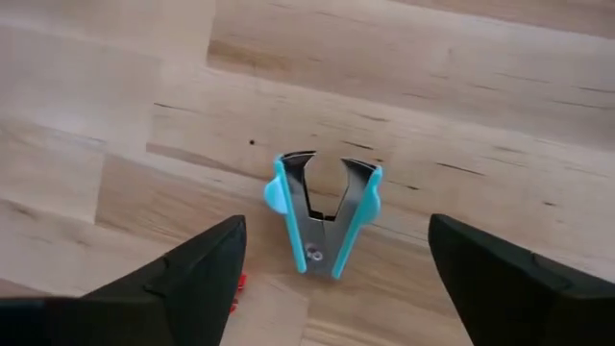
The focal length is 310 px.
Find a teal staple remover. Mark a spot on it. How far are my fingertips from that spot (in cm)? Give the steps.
Where the fingertips would meet: at (342, 226), depth ≈ 10.9 cm
Teal staple remover: at (323, 234), depth ≈ 13.0 cm
Forward = object depth − fingertip depth = 13.0 − 10.9 = 2.1 cm
Right of the fingertips ≈ -0.6 cm
Down from the fingertips ≈ 0.7 cm
Straight-line distance = √(forward² + right² + down²) = √(2.1² + (-0.6)² + 0.7²) = 2.3 cm
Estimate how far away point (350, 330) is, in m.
0.15
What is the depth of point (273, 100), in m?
0.14
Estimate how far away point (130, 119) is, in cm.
15.5
